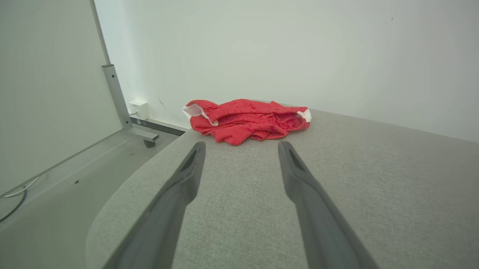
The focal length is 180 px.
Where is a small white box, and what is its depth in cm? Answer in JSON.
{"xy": [139, 107], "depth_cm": 93.0}
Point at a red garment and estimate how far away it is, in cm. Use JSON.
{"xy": [235, 120], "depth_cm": 35.6}
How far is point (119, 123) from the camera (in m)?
0.869
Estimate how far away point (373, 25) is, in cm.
49.0
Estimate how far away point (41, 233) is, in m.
0.547
